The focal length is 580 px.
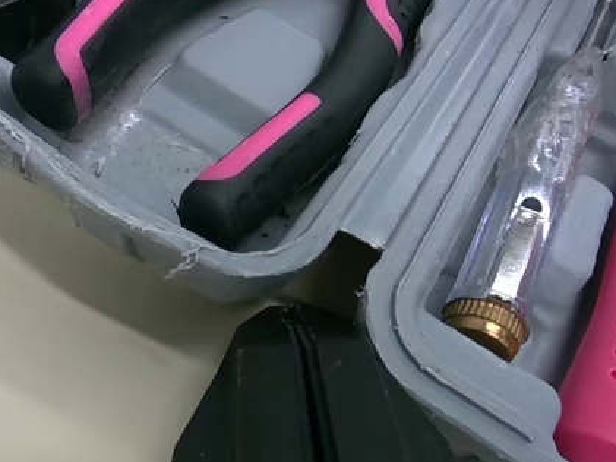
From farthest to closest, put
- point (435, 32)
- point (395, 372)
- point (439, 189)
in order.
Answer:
point (435, 32)
point (439, 189)
point (395, 372)

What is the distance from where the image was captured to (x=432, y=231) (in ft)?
0.312

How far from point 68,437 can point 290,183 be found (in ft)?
0.175

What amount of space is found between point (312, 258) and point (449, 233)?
0.024 meters

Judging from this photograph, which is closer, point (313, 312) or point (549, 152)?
point (313, 312)

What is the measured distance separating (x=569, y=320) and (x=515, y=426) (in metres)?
0.037

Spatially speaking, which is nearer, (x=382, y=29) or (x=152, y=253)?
(x=152, y=253)

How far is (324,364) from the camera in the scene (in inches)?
2.90

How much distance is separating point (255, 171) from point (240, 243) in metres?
0.011

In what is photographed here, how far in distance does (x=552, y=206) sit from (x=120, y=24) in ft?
0.270

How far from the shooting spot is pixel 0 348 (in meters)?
0.088

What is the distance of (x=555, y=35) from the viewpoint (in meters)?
0.130

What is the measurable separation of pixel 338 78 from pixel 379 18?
0.73 inches

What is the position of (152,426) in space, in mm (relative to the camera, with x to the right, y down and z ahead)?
(-24, 31, 87)

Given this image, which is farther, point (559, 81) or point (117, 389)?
point (559, 81)

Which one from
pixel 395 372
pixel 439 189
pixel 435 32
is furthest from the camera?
pixel 435 32

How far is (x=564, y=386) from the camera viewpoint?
3.78 inches

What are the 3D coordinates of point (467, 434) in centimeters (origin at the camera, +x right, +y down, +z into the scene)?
(2.1, 2.8, 7.9)

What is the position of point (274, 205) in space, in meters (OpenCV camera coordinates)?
(-0.006, -0.004, 0.095)

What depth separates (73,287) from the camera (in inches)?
3.76

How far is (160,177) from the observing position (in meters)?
0.103

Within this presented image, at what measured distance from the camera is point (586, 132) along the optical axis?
12.2 cm

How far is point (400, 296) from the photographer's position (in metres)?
0.086
